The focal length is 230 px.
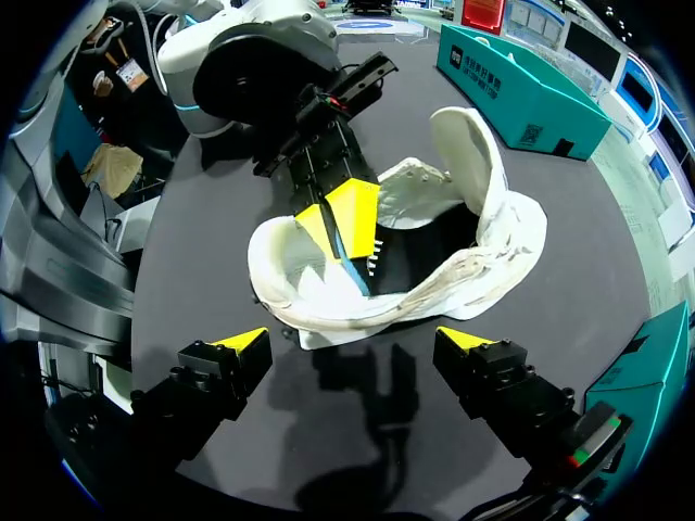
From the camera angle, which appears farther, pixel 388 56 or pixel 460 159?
pixel 388 56

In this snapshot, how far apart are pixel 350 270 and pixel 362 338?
10.2cm

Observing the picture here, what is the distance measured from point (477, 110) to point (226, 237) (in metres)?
0.494

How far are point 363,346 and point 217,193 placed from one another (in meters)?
0.280

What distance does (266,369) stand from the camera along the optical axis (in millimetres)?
102

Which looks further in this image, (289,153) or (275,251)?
(289,153)

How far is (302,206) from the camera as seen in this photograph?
0.132m

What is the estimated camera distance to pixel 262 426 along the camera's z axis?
163 mm

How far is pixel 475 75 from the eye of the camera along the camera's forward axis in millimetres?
311

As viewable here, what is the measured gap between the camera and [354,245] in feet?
0.380

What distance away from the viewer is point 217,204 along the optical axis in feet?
0.908

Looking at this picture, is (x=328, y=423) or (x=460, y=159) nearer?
(x=460, y=159)

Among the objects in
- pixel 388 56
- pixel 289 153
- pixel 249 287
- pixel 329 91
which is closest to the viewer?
pixel 329 91

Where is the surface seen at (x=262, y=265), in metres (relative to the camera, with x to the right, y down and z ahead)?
(-0.047, 0.008, 0.113)

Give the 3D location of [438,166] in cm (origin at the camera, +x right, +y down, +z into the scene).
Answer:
(11.6, -11.2, 28.1)

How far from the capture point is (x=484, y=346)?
0.226 feet

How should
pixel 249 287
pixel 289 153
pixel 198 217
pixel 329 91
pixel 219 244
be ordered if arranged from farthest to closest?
pixel 198 217 → pixel 219 244 → pixel 249 287 → pixel 289 153 → pixel 329 91

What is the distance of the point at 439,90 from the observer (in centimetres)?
38.0

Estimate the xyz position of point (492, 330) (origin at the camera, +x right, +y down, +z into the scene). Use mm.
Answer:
(142, 82, 191)

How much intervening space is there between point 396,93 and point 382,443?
0.534m

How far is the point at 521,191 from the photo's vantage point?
0.852 feet

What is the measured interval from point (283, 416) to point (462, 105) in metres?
0.558

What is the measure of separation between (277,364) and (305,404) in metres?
0.047
